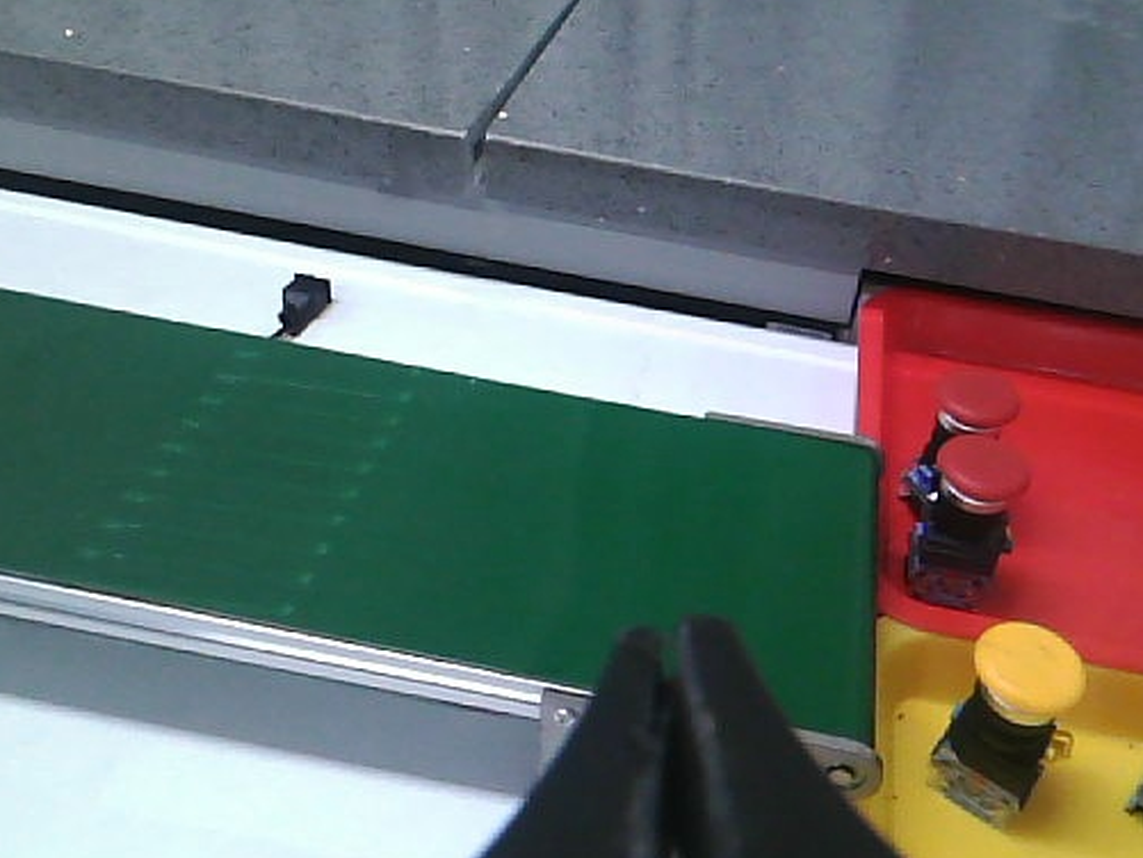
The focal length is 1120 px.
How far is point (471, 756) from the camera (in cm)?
42.2
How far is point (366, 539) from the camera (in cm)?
41.0
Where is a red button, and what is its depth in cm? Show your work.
Pixel: (979, 398)
Edge pixels: (938, 399), (1018, 399)
Size in the image = 1018 − 938 = 80 px
Actual size ≈ 3.5 cm
Distance = focal length × actual size / size in the image = 1120 × 3.5 / 80 = 49.0 cm
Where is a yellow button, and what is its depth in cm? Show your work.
Pixel: (1030, 669)
Edge pixels: (998, 625), (1058, 714)
Size in the image = √((1058 − 998)² + (714 − 625)²) = 107 px
Actual size ≈ 3.5 cm
Distance = focal length × actual size / size in the image = 1120 × 3.5 / 107 = 36.6 cm
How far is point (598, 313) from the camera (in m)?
0.657
